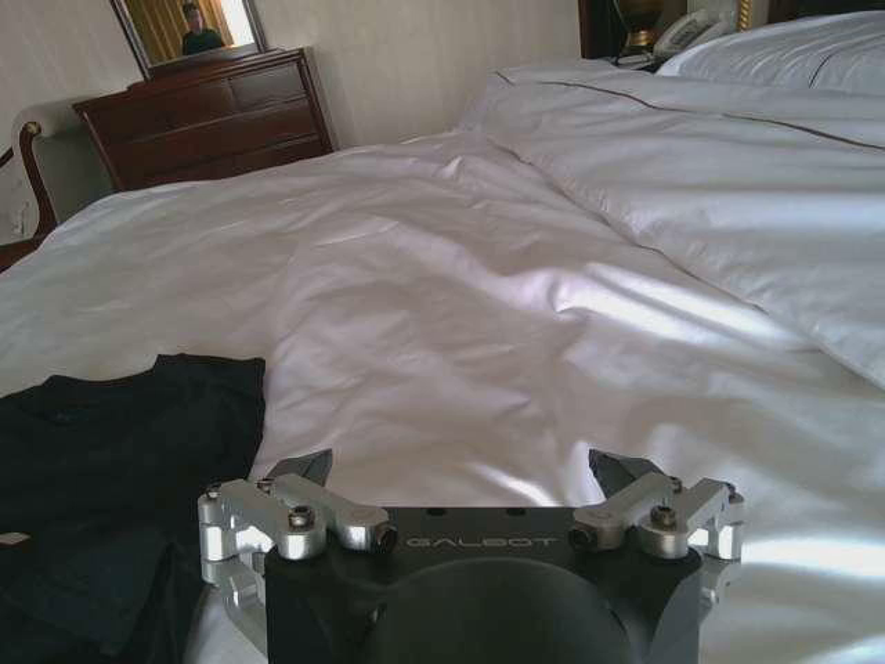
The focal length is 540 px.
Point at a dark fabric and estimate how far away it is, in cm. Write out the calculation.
Position in the image: (201, 42)
Opposite edges: (182, 45), (220, 38)
Span in the image = √((220 − 182)² + (45 − 38)²) = 39 px
Physical span ≈ 21.0 cm
Distance = focal length × physical span / span in the image = 540 × 21.0 / 39 = 290.8 cm
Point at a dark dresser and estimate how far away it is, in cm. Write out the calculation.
Position in the image: (216, 121)
Opposite edges: (98, 148), (317, 97)
Span in the image = √((317 − 98)² + (148 − 97)²) = 225 px
Physical span ≈ 114.3 cm
Distance = focal length × physical span / span in the image = 540 × 114.3 / 225 = 274.3 cm
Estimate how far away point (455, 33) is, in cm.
310.1
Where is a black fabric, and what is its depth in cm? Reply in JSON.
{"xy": [108, 464], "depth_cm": 46.8}
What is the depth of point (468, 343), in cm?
52.2
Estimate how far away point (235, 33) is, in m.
2.937
